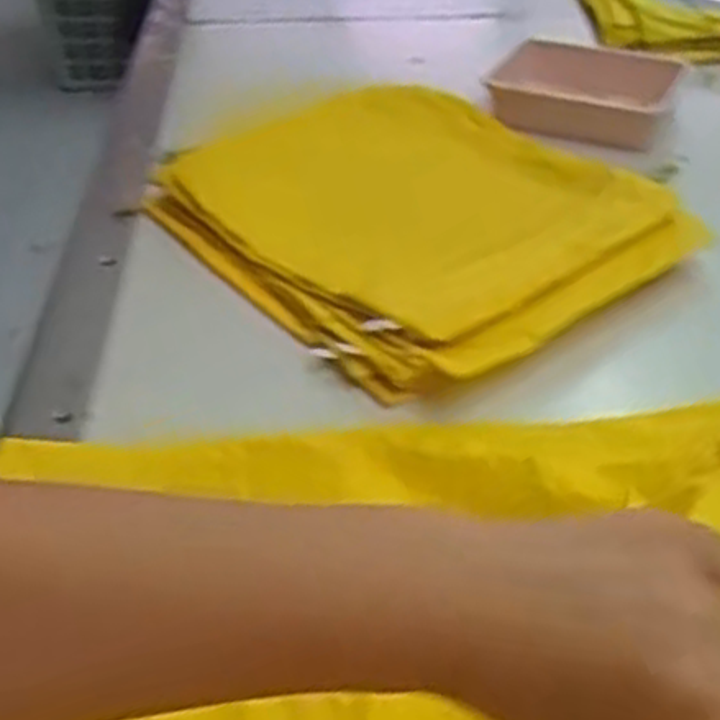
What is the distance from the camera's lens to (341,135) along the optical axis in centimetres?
102.6

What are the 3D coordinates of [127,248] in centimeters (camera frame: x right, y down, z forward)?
(-18.1, -8.7, 89.7)

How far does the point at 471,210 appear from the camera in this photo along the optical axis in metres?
1.037

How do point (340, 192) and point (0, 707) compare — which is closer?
point (0, 707)

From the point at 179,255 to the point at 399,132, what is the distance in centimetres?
27.3

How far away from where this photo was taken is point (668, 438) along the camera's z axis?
64.3cm

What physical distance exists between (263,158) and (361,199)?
0.315ft

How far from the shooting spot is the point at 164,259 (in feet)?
2.861

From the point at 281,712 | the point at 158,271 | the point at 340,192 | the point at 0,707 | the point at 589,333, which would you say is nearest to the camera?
the point at 0,707

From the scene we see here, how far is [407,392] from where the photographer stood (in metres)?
0.732

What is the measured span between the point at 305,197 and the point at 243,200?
56mm

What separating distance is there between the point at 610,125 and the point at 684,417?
1.501 ft

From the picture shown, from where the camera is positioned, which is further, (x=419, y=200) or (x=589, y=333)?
(x=419, y=200)

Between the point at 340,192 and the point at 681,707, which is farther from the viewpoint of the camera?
the point at 340,192

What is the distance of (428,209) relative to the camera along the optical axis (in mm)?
1031

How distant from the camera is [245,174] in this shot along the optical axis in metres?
1.010

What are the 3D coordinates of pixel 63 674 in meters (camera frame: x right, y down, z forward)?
(-0.079, 0.084, 0.312)

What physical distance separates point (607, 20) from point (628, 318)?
1.785ft

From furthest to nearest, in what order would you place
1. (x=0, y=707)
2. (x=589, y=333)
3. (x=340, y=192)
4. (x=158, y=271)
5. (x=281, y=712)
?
1. (x=340, y=192)
2. (x=158, y=271)
3. (x=589, y=333)
4. (x=281, y=712)
5. (x=0, y=707)

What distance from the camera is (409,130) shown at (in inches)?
40.72

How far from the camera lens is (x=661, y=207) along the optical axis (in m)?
0.840

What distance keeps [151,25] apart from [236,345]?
652mm

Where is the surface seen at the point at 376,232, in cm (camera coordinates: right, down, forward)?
(1.5, -11.7, 104.2)
